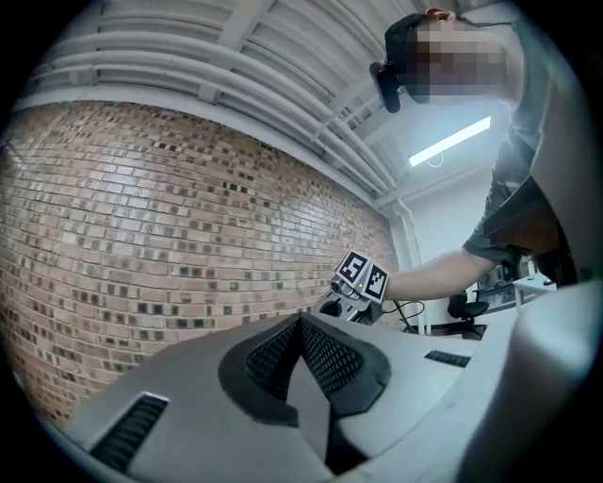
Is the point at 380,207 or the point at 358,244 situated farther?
the point at 380,207

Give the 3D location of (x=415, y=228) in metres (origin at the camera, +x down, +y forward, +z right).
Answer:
(-0.200, 2.291, 2.167)

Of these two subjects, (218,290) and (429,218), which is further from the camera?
(429,218)

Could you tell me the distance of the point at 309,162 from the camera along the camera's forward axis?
146.0 cm

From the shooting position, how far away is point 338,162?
1732 mm

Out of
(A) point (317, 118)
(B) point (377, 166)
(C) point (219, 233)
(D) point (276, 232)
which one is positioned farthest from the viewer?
(B) point (377, 166)

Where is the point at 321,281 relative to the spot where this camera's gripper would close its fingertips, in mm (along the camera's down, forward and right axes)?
(278, 968, 143)

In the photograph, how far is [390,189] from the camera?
2.19 metres

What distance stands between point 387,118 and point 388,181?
1136 mm

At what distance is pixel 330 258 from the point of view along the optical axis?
47.93 inches

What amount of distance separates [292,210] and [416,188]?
85.17 inches

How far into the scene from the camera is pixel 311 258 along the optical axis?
1082 mm

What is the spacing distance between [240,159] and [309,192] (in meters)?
0.66

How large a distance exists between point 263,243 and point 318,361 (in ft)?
2.71

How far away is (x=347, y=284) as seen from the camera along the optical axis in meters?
0.25

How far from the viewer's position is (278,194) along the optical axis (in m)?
1.05

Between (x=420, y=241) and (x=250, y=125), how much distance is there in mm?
3107

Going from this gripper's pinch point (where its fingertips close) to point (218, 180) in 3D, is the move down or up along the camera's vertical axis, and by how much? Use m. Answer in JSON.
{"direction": "up", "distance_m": 0.416}

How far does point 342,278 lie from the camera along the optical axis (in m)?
0.26

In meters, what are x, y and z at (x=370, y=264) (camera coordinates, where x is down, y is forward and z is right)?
(0.043, 0.226, 0.116)

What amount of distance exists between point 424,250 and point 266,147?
9.589ft

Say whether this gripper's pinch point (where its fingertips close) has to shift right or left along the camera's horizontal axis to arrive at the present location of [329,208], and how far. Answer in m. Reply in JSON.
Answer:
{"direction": "right", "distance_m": 0.271}

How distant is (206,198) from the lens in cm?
70.2

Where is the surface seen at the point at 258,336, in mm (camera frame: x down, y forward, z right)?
(56, 71, -25)

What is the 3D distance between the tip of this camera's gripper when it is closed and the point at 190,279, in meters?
0.70

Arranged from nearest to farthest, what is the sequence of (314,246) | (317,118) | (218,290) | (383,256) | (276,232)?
(218,290) → (276,232) → (314,246) → (317,118) → (383,256)
